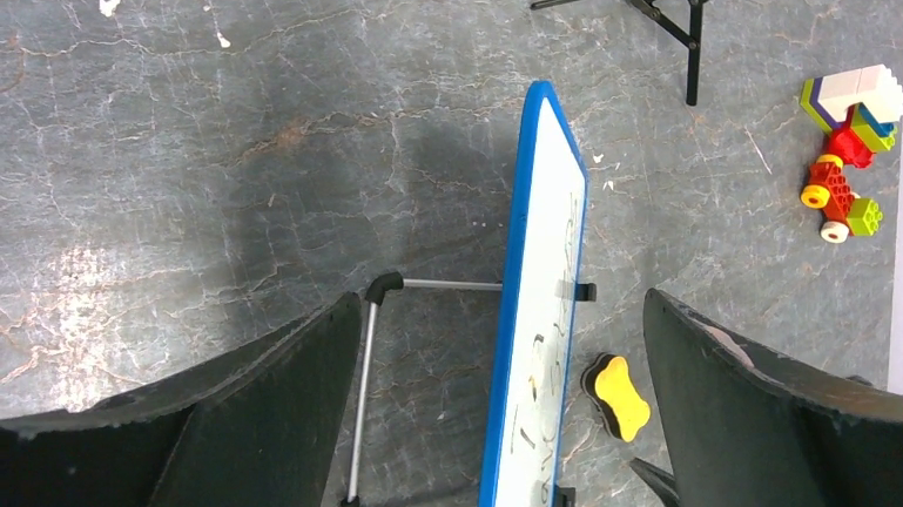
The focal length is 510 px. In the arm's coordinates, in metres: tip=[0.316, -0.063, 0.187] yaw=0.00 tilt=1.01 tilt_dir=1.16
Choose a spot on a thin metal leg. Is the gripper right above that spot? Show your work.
Thin metal leg: at (354, 485)
Spot straight below the gripper: (342, 273)
Gap right in the image ~ 0.005 m
Gap up in the image ~ -0.128 m
Image right, in the arm's axes = (cos(yaw), sin(yaw)) = (cos(0.00), sin(0.00)) = (1.000, 0.000)
Image up, in the arm's axes = (-sin(yaw), cos(yaw)) = (0.000, 1.000)
Move = gap right * image right + gap up * image up = 0.005 * (1.000, 0.000) + (-0.128) * (0.000, 1.000) = (0.005, -0.128) m
New position = tip + move = (0.316, -0.063) + (0.005, -0.128) = (0.321, -0.191) m
Distance to move = sqrt(0.005**2 + (-0.128)**2) = 0.128 m
Lined up (within 0.02 m)? 0.128 >= 0.02, so no
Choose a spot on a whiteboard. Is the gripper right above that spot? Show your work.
Whiteboard: at (513, 406)
Spot straight below the gripper: (342, 273)
Gap right in the image ~ 0.022 m
Gap up in the image ~ -0.043 m
Image right, in the arm's axes = (cos(yaw), sin(yaw)) = (cos(0.00), sin(0.00)) = (1.000, 0.000)
Image up, in the arm's axes = (-sin(yaw), cos(yaw)) = (0.000, 1.000)
Move = gap right * image right + gap up * image up = 0.022 * (1.000, 0.000) + (-0.043) * (0.000, 1.000) = (0.022, -0.043) m
New position = tip + move = (0.316, -0.063) + (0.022, -0.043) = (0.338, -0.106) m
Distance to move = sqrt(0.022**2 + (-0.043)**2) = 0.048 m
Lined up (within 0.02 m)? 0.048 >= 0.02, so no
